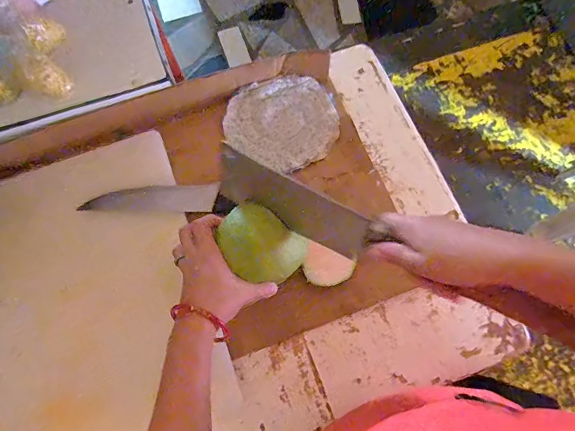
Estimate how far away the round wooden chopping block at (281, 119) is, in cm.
64.5
